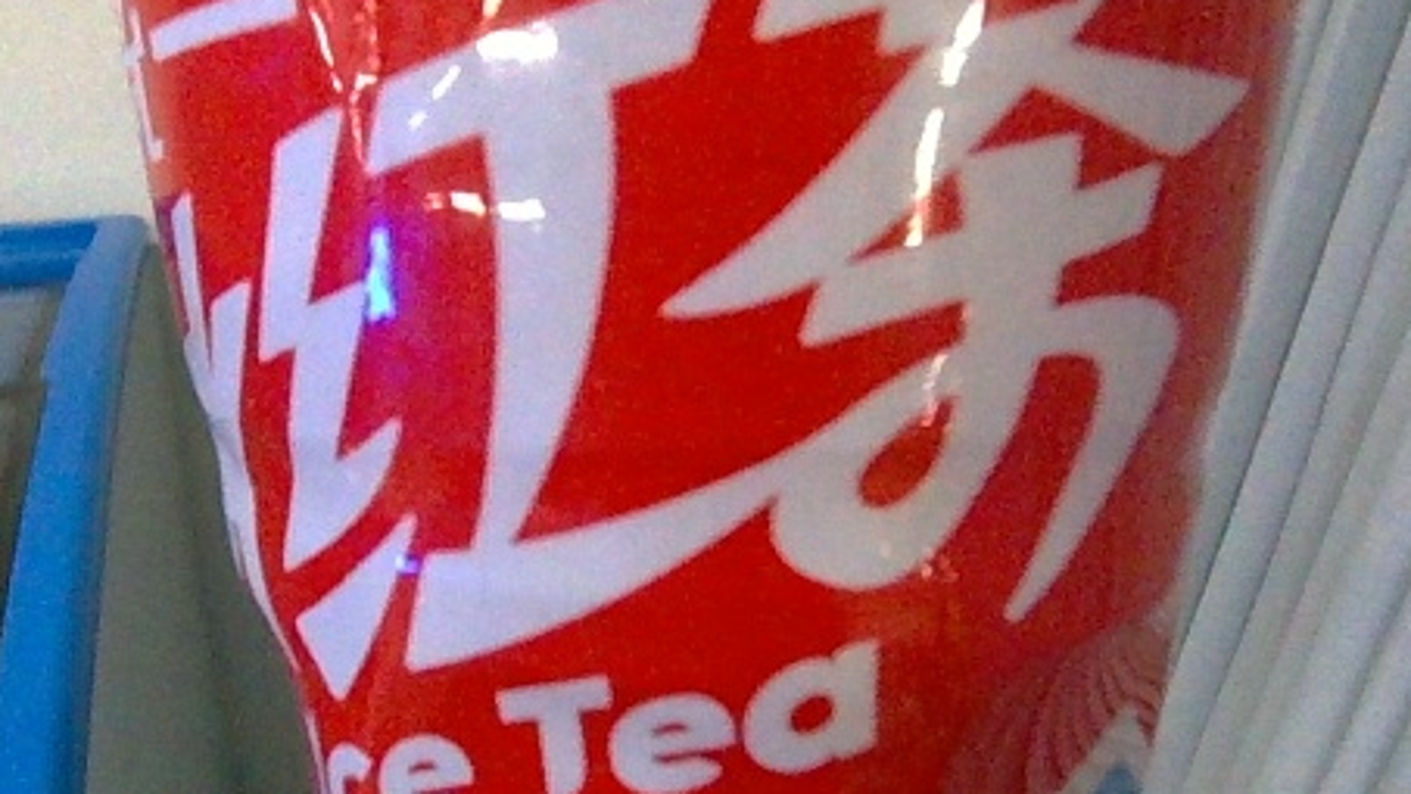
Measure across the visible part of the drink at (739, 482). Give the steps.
True size: about 5.1 cm
Opposite edges: (222, 482), (1194, 482)
Apparent size = 1194 - 222 = 972 px
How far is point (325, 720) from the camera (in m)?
0.066
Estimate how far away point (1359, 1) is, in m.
0.456
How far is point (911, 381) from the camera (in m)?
0.055
